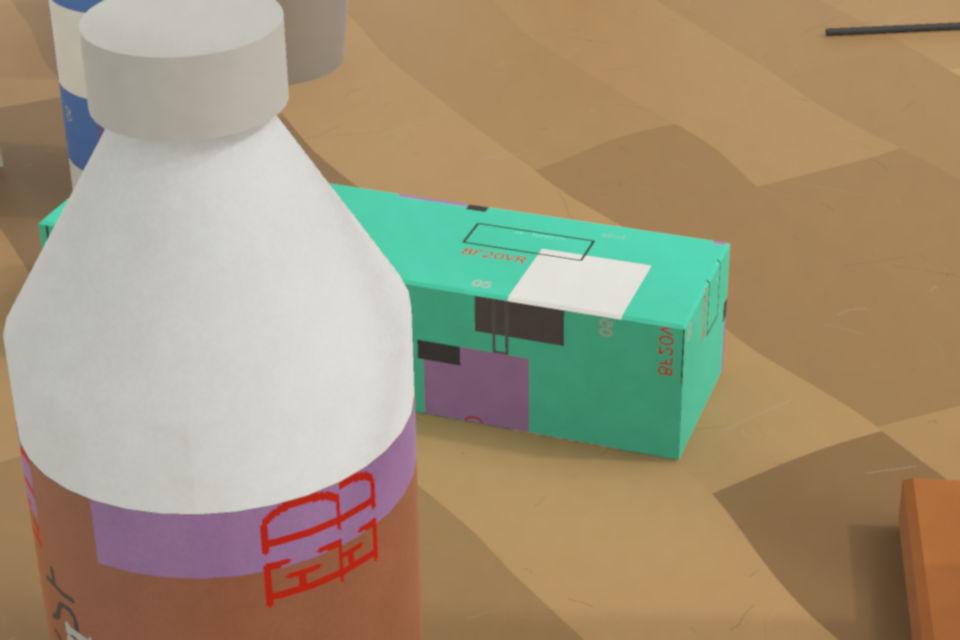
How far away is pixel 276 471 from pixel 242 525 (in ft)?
0.034

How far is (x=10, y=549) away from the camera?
1.488 ft

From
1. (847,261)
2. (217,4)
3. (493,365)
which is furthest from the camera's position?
(847,261)

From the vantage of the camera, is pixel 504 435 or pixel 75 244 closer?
pixel 75 244

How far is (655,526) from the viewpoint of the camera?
45.8 cm

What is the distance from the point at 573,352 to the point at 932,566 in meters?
0.103

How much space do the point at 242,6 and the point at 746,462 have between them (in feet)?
0.742

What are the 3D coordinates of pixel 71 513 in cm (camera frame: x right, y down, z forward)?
(-6.3, 3.0, 30.4)

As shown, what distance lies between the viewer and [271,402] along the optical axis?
0.290m

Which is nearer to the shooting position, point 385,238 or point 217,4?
point 217,4

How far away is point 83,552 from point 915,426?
0.253 meters

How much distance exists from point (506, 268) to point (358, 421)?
0.190 m

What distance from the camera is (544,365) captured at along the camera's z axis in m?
0.481

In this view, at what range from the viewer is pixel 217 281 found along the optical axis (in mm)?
289

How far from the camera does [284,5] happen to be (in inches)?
26.31

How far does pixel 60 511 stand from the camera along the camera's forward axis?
0.306 m

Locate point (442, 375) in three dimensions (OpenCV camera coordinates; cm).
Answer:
(-0.9, 1.4, 49.3)

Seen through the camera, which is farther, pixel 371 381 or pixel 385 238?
pixel 385 238

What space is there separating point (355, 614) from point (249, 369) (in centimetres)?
5.1

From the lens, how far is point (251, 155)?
0.958 ft

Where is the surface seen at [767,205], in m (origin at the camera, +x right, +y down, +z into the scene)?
(0.088, -0.035, 0.601)

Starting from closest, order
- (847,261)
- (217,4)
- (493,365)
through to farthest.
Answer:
(217,4)
(493,365)
(847,261)

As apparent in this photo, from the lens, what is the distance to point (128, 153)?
11.44 inches
